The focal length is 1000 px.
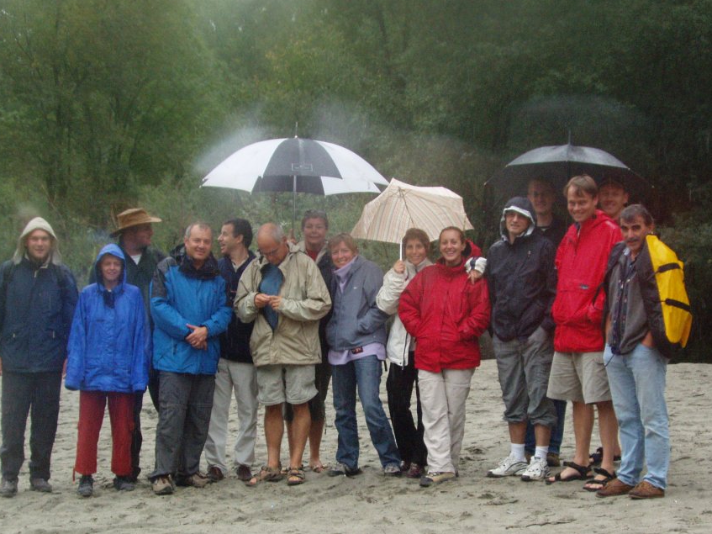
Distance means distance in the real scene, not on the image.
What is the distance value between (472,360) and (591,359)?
2.97ft

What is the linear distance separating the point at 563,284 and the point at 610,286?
38cm

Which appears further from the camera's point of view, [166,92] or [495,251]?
[166,92]

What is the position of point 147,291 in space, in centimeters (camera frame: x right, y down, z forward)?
(-157, 18, 756)

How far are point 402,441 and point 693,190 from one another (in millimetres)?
15600

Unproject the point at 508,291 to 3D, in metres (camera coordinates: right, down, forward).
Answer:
(1.06, 0.17, 6.93)

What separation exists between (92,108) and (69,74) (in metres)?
1.15

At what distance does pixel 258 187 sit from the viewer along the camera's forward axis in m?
7.93

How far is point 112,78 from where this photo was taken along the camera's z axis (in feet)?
90.1

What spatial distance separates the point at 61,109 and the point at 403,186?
2137cm

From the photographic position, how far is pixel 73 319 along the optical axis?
7.11 meters

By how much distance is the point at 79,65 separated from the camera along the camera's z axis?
26835 millimetres

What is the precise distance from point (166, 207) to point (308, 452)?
52.7 feet

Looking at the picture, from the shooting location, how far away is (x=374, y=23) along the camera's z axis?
31387 millimetres

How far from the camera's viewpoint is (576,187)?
6565 mm

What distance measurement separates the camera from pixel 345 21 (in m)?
34.1

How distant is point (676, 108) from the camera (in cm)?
2157

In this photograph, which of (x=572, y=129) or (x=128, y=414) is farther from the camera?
(x=572, y=129)

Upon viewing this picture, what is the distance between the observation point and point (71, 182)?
27.0 m

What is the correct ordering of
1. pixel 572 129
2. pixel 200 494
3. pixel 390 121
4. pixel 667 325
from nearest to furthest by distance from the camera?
pixel 667 325 → pixel 200 494 → pixel 572 129 → pixel 390 121

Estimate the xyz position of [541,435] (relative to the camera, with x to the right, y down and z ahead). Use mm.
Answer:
(1288, 1165, 6915)

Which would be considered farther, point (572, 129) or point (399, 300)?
point (572, 129)

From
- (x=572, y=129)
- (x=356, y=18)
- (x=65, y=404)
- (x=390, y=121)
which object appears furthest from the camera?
(x=356, y=18)
